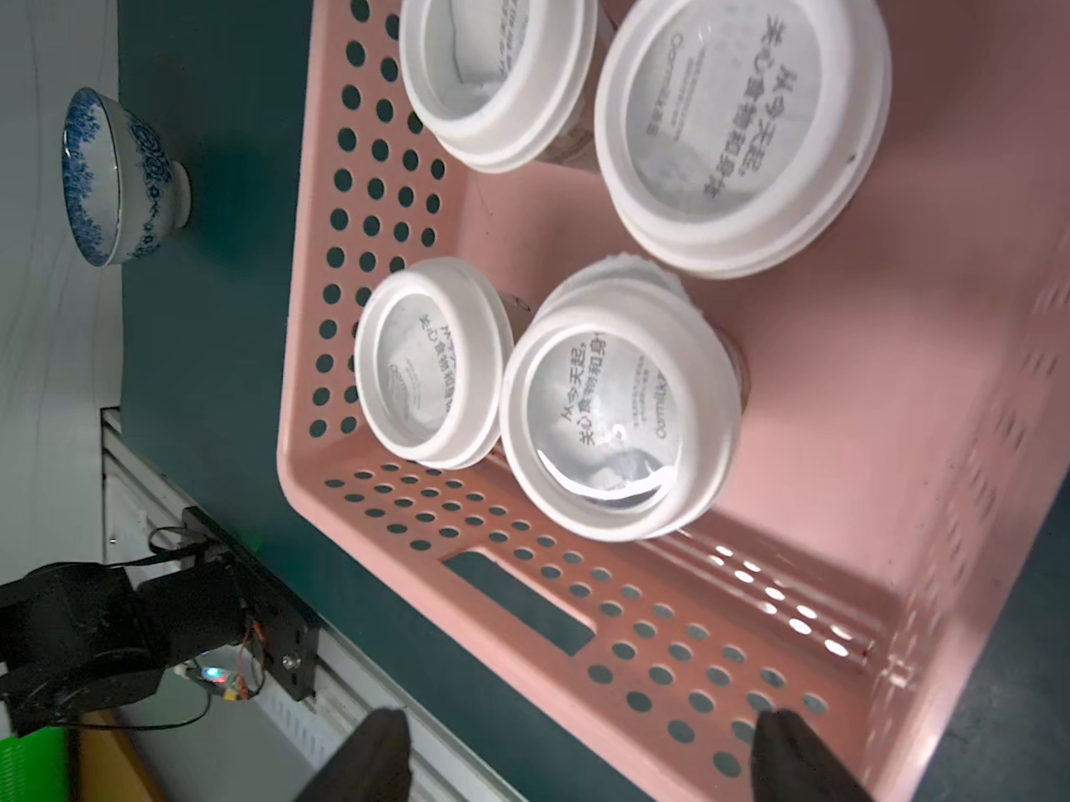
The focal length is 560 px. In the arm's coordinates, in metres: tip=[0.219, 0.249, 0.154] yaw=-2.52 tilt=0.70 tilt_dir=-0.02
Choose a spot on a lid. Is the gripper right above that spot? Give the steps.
Lid: pixel (742, 93)
Going straight down, the gripper lands at: (778, 553)
Gap right in the image ≈ 0.006 m, after correcting for the viewing angle (in raw pixels, the point is left of the landing spot)
Gap up in the image ≈ 0.123 m
Image right, in the arm's axes = (cos(yaw), sin(yaw)) = (cos(-2.52), sin(-2.52)) = (-0.813, -0.582)
Image up, in the arm's axes = (-sin(yaw), cos(yaw)) = (0.582, -0.813)
Move = gap right × image right + gap up × image up = 0.006 × (-0.813, -0.582) + 0.123 × (0.582, -0.813) = (0.067, -0.103) m
Target = tip + move = (0.219, 0.249) + (0.067, -0.103) = (0.286, 0.146) m
Distance to move = √(0.067² + (-0.103)²) = 0.123 m
Lined up (within 0.02 m)? 0.123 ≥ 0.02, so no
